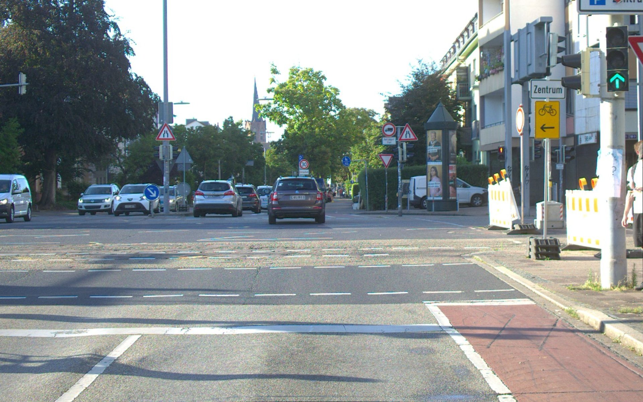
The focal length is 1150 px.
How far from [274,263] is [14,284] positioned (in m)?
4.81

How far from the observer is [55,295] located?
1450 cm

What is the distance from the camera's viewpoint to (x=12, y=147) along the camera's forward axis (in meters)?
72.3

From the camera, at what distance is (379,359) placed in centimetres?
959

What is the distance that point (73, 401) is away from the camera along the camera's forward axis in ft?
25.4

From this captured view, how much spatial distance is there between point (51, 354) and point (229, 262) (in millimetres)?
9395

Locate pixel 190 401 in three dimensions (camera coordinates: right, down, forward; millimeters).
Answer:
(-895, 1410, 7968)

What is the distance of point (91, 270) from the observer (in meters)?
17.6

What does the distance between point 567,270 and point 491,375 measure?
8.74 metres

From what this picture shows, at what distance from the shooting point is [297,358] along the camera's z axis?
9.67 meters

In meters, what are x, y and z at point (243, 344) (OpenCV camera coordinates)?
(-0.69, 1.33, 10.44)

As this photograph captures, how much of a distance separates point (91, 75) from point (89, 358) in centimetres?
7142

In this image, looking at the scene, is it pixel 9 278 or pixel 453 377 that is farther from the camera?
pixel 9 278

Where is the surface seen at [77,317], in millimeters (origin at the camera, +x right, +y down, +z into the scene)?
(-2602, 1282, 12340)

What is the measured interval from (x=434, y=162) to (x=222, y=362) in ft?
187

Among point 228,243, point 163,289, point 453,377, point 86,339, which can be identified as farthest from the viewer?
point 228,243

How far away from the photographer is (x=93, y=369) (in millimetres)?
9019

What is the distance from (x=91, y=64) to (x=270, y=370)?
71202mm

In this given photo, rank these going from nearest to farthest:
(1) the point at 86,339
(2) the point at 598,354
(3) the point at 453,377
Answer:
(3) the point at 453,377 → (2) the point at 598,354 → (1) the point at 86,339

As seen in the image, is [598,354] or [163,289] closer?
[598,354]

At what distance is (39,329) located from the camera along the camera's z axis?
11354 mm

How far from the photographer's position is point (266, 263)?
19.2 m

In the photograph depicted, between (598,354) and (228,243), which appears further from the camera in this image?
(228,243)
